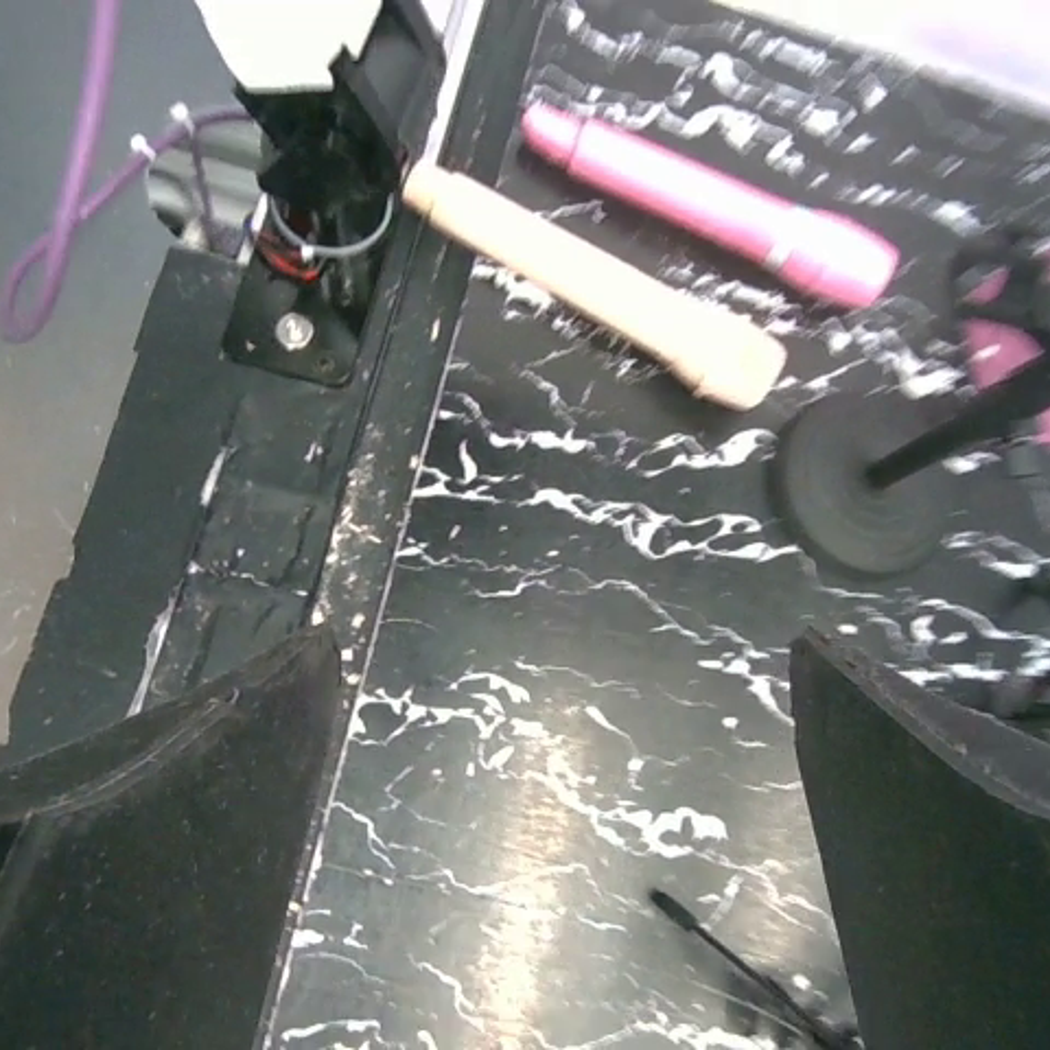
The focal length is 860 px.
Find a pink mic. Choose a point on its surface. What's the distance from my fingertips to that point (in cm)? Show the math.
Where the fingertips would meet: pixel (561, 648), depth ~ 14.9 cm
Pink mic: pixel (823, 252), depth ~ 49.9 cm
Forward = object depth - fingertip depth = 49.9 - 14.9 = 35.0 cm
Right of the fingertips ~ 15.0 cm
Down from the fingertips ~ -18.4 cm
Total distance = sqrt(forward**2 + right**2 + down**2) = sqrt(35.0**2 + 15.0**2 + (-18.4)**2) = 42.3 cm
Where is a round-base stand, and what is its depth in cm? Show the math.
Pixel: (867, 530)
Edges: (822, 399), (901, 572)
Apparent size = sqrt((901 - 822)**2 + (572 - 399)**2) = 190 px
Actual size ~ 11.0 cm
Depth = focal length * actual size / apparent size = 860 * 11.0 / 190 = 49.8 cm
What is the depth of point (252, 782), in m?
0.11
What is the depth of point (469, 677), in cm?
44.6
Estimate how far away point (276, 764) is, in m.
0.12
